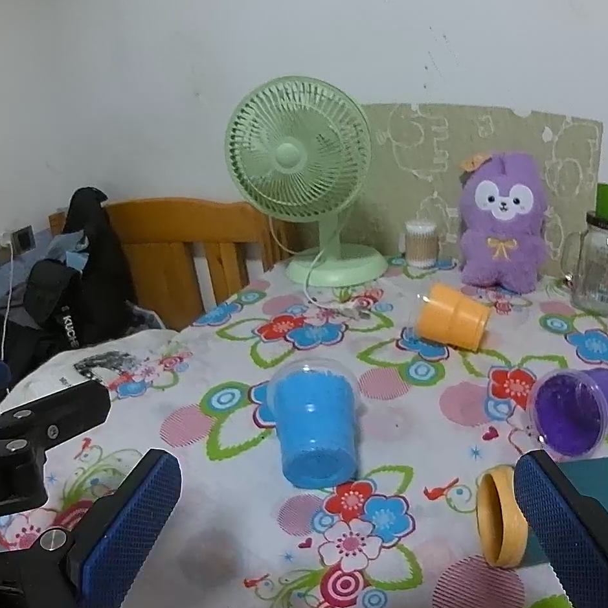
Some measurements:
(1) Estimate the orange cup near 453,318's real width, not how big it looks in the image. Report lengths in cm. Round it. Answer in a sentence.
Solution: Measured across, the orange cup near 453,318 comes to 8 cm.
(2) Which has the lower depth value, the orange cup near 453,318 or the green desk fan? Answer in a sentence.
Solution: The nearer to the camera, of the orange cup near 453,318 and the green desk fan, is the orange cup.
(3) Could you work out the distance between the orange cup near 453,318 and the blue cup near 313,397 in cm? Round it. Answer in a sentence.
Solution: The vector from the orange cup near 453,318 to the blue cup near 313,397 has a length of 20 cm.
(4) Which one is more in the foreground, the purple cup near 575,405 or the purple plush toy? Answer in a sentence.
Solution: Checking the purple cup near 575,405 against the purple plush toy, the one with less depth is the purple cup.
